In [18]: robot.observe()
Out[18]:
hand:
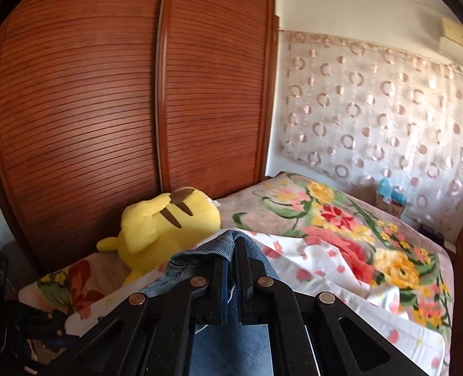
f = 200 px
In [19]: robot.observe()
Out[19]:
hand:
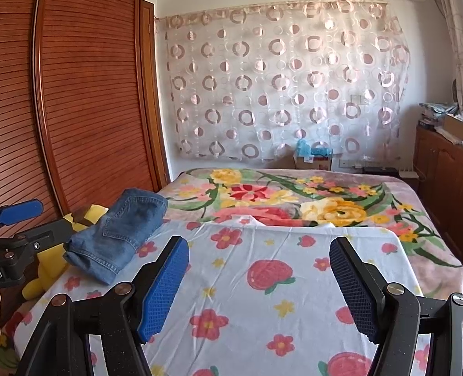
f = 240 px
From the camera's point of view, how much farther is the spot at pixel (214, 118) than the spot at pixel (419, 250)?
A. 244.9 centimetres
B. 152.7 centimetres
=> B
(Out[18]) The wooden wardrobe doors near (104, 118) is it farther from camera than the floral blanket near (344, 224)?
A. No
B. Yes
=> A
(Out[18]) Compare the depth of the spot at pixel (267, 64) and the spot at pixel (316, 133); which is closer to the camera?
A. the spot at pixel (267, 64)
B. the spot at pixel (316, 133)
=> A
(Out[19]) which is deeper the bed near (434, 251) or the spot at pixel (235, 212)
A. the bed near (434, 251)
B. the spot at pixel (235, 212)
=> B
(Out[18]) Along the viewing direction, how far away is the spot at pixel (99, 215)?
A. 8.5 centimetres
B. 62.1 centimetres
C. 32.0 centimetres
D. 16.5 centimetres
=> B
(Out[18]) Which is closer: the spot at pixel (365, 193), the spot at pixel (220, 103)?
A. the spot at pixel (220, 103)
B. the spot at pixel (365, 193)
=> A
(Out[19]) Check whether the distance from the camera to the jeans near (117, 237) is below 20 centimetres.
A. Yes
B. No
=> B
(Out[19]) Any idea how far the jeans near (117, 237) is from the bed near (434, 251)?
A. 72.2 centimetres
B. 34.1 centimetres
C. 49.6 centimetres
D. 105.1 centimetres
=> D
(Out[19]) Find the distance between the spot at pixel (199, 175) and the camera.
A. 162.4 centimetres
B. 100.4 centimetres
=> A
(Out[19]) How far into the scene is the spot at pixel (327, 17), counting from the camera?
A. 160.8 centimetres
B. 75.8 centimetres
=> A
